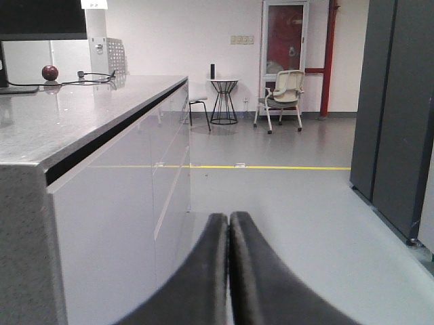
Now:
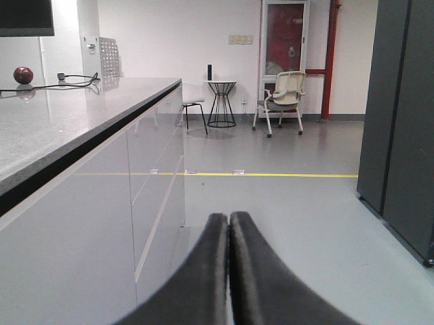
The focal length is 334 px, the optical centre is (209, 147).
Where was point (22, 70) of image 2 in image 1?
[48, 68]
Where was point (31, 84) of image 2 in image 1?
[56, 81]
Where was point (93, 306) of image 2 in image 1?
[129, 243]
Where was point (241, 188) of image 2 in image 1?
[242, 179]
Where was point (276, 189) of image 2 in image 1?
[275, 180]
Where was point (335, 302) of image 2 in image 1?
[325, 273]
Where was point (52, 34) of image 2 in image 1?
[84, 38]
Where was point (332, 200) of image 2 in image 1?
[327, 189]
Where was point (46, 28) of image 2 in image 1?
[80, 33]
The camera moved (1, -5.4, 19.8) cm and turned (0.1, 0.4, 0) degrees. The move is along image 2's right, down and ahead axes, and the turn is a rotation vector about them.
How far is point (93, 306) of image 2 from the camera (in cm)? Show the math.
In image 1: (129, 243)
Lens distortion: small
With the camera's turn undone = (129, 243) rotated by (-0.1, -0.4, 0) degrees = (126, 244)
Disparity in y = 244 - 306 = -62 px
Pixels from centre = 244 - 147 = 97 px
Depth = (focal length * move down - pixels from centre * move ahead) / disparity = (334 * (-5.4) - 97 * 19.8) / (-62) = (-1803.6 - 1920.6) / (-62) = -3724.2 / (-62) = 60.1 cm
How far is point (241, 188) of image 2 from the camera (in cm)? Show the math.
In image 1: (242, 179)
Lens distortion: small
With the camera's turn undone = (242, 179) rotated by (-0.1, -0.4, 0) degrees = (240, 180)
Disparity in y = 180 - 188 = -8 px, too small to triangulate
Estimated depth ≈ 282.1 cm
